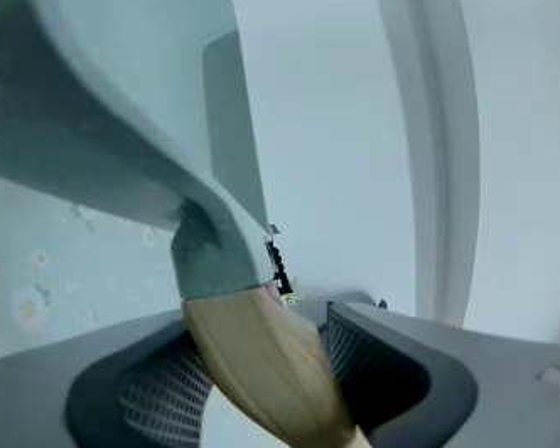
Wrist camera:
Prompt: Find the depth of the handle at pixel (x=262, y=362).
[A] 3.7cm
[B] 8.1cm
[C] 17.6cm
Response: [B] 8.1cm

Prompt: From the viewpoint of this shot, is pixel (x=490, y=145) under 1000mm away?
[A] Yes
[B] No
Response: [A] Yes

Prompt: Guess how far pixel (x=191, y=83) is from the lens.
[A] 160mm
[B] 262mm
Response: [A] 160mm

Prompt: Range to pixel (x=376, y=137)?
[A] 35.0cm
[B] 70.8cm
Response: [B] 70.8cm

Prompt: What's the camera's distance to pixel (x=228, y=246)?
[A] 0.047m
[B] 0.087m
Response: [B] 0.087m

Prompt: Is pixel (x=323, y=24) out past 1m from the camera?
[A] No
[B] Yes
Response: [A] No

